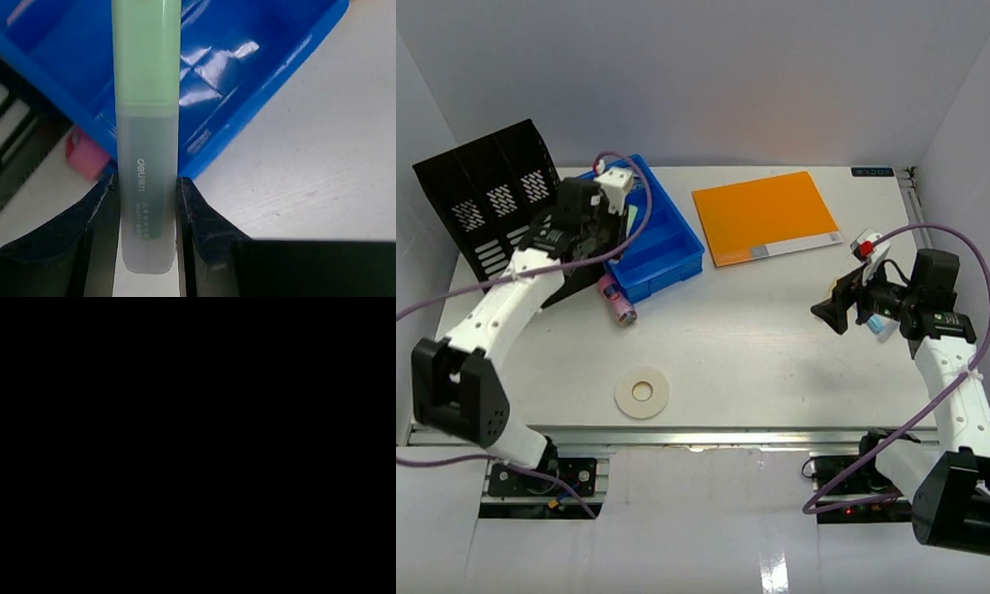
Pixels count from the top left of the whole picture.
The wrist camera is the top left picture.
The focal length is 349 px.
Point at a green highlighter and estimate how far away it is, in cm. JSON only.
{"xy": [144, 106], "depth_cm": 12.5}
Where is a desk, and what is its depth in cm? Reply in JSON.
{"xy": [345, 152], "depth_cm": 33.3}
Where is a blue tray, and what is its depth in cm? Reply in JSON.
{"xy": [301, 35], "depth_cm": 26.3}
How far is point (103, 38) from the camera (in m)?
0.319
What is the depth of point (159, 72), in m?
0.121
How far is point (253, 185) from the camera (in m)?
0.330
